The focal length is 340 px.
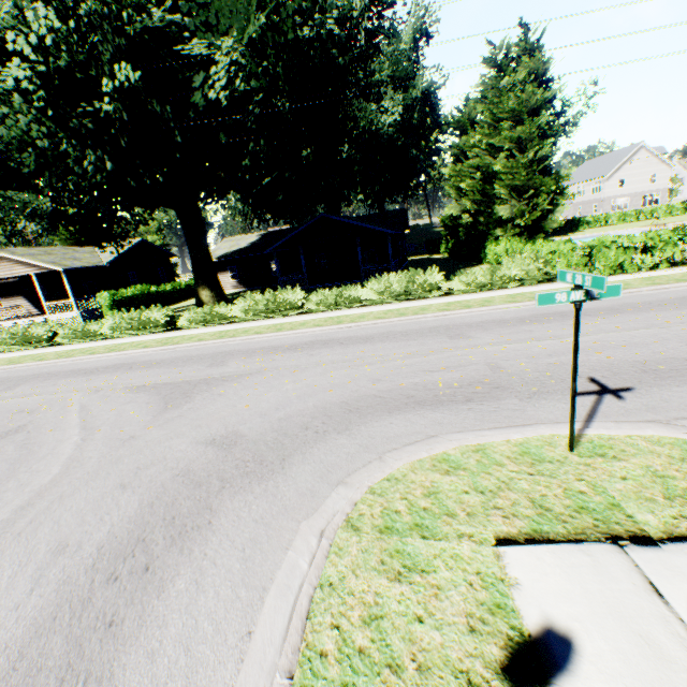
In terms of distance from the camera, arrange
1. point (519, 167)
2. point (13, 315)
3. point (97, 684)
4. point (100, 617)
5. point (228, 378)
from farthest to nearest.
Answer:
point (13, 315) > point (519, 167) > point (228, 378) > point (100, 617) > point (97, 684)

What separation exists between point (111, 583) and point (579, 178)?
8800 centimetres

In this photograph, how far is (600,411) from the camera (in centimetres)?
576

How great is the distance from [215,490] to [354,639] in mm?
3101

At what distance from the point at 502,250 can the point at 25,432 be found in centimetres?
2598

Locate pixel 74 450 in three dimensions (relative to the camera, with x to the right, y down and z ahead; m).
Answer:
(-5.58, 2.22, 7.13)

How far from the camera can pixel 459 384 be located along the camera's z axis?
24.7ft

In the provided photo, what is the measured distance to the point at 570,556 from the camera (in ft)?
11.0

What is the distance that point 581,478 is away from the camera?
429 centimetres

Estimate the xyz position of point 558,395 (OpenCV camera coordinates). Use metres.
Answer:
(4.05, 0.98, 6.46)

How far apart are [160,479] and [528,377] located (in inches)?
291

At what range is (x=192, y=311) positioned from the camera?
18500mm

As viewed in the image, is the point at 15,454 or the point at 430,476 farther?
the point at 15,454

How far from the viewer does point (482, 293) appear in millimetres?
16359

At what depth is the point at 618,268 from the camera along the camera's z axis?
16.7 meters

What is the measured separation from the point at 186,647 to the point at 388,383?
5829 mm

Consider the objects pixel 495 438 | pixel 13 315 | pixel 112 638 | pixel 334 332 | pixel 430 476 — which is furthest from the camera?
pixel 13 315

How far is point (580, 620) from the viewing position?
9.23 feet

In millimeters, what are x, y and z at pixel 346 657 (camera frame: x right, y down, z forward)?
(22, 2560, 2801)

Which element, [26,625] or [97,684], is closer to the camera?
[97,684]

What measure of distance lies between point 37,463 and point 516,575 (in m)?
8.53

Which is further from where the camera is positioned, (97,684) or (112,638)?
(112,638)

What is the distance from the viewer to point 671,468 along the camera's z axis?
167 inches
